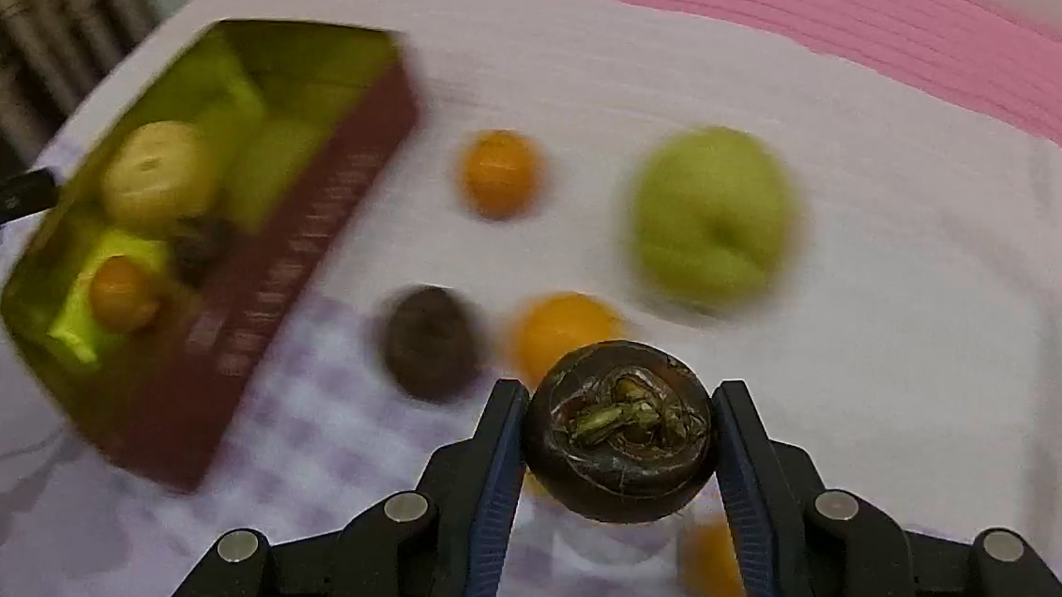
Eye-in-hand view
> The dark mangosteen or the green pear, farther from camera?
the green pear
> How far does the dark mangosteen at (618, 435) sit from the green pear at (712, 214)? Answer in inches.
4.0 in
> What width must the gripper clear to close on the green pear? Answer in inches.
2.4 in
